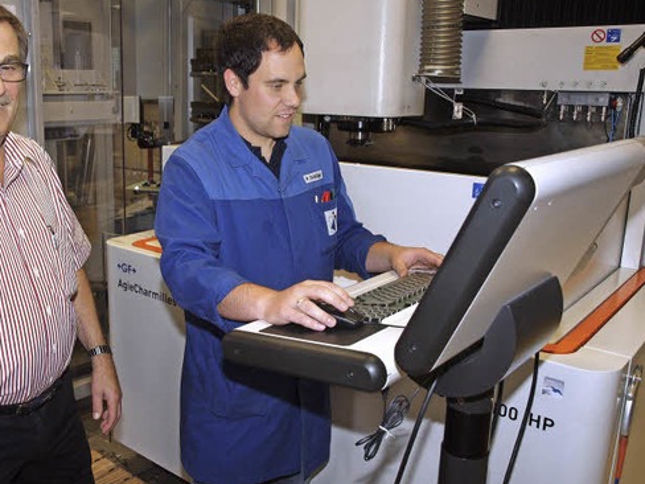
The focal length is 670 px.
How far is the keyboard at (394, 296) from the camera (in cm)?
104.2
